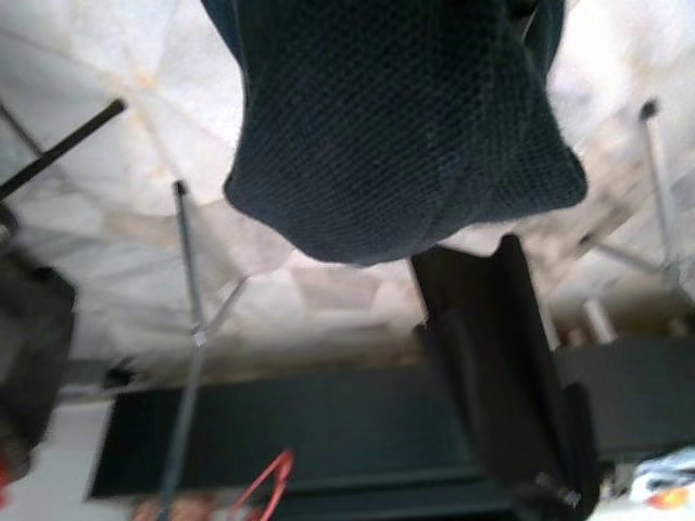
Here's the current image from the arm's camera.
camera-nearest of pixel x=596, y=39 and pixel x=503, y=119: Pixel x=503, y=119
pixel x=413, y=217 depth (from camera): 98 millimetres
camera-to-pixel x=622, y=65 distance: 859 millimetres
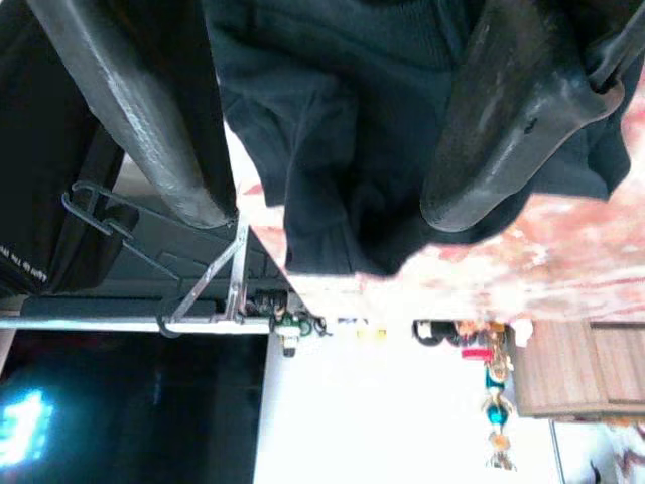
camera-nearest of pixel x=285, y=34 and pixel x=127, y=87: Pixel x=127, y=87
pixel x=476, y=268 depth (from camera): 521 millimetres
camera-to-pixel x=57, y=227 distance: 789 millimetres
